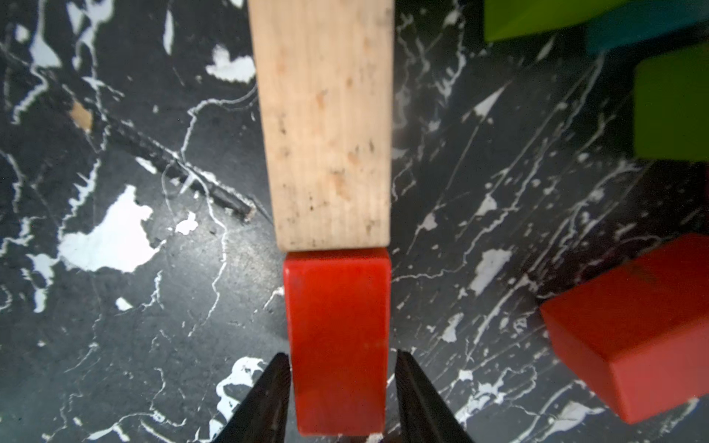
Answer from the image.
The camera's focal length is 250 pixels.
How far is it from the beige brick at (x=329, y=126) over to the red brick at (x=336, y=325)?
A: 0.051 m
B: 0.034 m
A
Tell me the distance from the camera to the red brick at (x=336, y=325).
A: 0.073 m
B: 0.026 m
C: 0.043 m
A
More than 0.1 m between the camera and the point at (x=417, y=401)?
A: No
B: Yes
A
